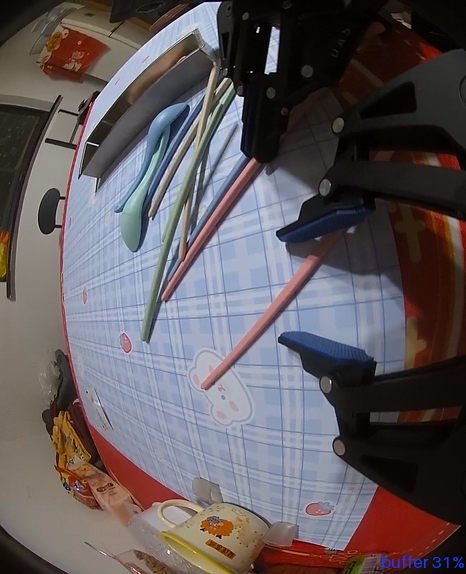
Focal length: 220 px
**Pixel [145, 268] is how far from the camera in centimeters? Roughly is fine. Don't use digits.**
Twenty-one centimetres

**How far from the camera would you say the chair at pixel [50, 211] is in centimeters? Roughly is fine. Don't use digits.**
Eighty centimetres

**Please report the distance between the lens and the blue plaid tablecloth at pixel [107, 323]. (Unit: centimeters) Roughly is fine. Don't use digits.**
Twenty-seven centimetres

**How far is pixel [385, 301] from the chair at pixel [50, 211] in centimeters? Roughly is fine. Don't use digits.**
One hundred twenty-nine centimetres

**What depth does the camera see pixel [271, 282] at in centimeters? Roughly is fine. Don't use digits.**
Fourteen centimetres

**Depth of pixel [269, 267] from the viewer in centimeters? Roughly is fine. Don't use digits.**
Fourteen centimetres

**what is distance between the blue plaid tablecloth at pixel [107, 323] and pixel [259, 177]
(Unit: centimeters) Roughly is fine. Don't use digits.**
Twenty-six centimetres

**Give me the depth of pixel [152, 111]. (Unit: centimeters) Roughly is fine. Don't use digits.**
Twenty centimetres

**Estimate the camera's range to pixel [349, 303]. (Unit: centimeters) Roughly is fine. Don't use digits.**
Eleven centimetres

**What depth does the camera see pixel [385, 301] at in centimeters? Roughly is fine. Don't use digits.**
Ten centimetres

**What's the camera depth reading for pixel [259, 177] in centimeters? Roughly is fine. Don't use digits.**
Fourteen centimetres

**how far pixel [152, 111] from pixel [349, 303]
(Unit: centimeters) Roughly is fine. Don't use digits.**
Thirty centimetres

